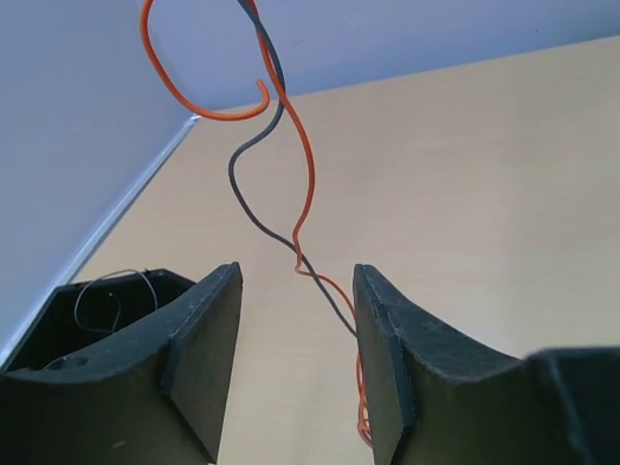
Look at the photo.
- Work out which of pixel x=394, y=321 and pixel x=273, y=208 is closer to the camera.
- Pixel x=394, y=321.
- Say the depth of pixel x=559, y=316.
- ~0.347 metres.
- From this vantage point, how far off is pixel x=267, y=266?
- ~0.506 metres.
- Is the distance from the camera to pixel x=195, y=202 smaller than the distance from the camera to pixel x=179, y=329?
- No.
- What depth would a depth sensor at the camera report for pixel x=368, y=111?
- ~0.667 metres.
